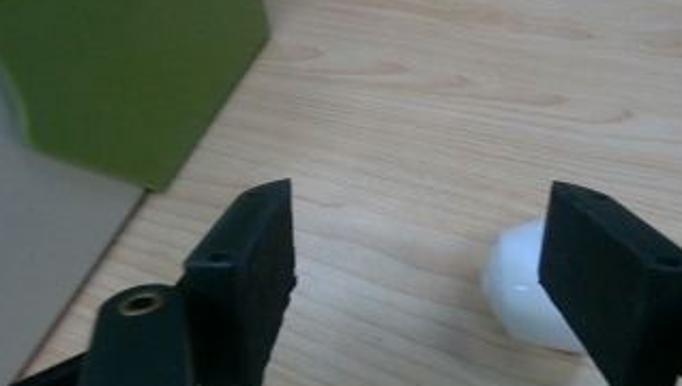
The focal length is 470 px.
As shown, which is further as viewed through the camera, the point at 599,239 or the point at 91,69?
the point at 91,69

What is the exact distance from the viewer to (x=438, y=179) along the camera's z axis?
209 millimetres

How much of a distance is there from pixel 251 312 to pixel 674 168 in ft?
0.692

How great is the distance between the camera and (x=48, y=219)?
0.545ft

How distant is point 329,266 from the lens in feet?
0.620

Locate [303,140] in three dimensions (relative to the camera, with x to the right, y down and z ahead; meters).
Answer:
(-0.018, -0.026, 0.230)

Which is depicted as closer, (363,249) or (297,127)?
(363,249)

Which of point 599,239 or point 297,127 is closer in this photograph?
point 599,239

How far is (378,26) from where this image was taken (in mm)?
276

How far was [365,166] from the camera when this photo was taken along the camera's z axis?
0.712 feet

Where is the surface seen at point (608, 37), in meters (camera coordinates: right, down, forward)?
(0.153, -0.089, 0.256)

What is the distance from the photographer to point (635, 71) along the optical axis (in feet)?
0.782

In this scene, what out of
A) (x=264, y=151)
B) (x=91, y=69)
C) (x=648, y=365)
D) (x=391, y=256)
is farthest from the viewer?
(x=264, y=151)

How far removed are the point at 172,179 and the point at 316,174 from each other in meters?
0.067

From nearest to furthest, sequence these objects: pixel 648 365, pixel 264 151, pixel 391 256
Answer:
pixel 648 365 < pixel 391 256 < pixel 264 151

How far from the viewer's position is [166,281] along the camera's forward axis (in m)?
0.191

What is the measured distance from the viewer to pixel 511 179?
206 millimetres

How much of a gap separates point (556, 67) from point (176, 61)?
19.1cm

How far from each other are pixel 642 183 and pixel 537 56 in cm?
9.2

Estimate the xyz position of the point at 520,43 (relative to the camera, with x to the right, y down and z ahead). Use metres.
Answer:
(0.102, -0.085, 0.258)

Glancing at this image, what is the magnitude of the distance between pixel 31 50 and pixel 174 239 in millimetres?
89

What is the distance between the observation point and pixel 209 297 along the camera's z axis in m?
0.072
